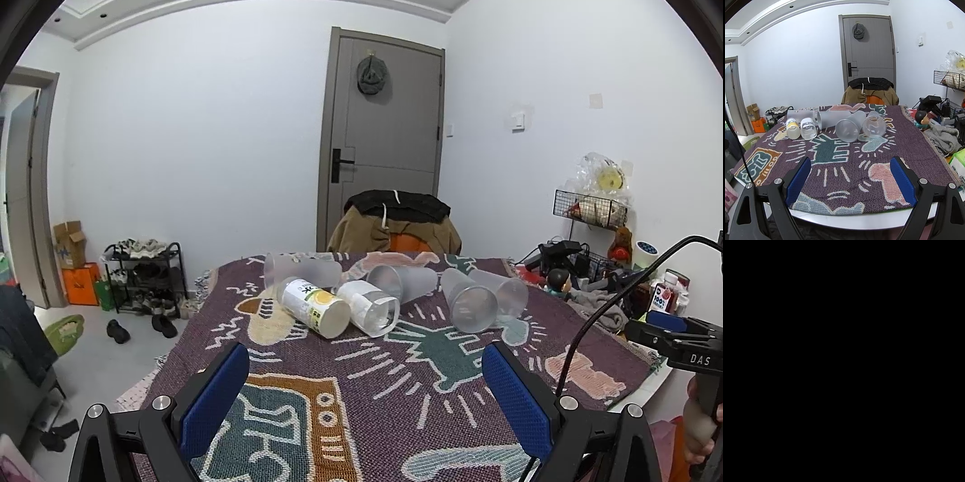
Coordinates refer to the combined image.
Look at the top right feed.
1. Distance of the surface at column 779, row 104 from the lens?
210.4 cm
2. In this image, is the surface at column 930, row 138 over 60 cm away from the camera? Yes or no?
no
3. Figure out the depth difference between the surface at column 926, row 141 and the closer surface at column 849, row 189
10.1 cm
4. How far away does the surface at column 854, row 94 sit from the point where this was shot?
122.9 cm
5. please estimate depth for the surface at column 882, row 194
20.4 cm
